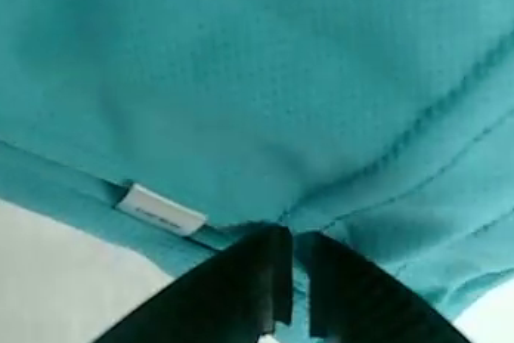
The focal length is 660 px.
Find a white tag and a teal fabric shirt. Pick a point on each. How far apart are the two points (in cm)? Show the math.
White tag: pixel (142, 203), depth: about 13.1 cm
Teal fabric shirt: pixel (437, 36), depth: about 11.9 cm
Offset across the image: about 6.4 cm
Depth offset = 13.1 - 11.9 = 1.2 cm
Total distance = sqrt(offset across the image^2 + depth offset^2) = sqrt(6.4^2 + 1.2^2) = 6.5 cm
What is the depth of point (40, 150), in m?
0.13
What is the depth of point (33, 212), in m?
0.13
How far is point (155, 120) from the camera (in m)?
0.12
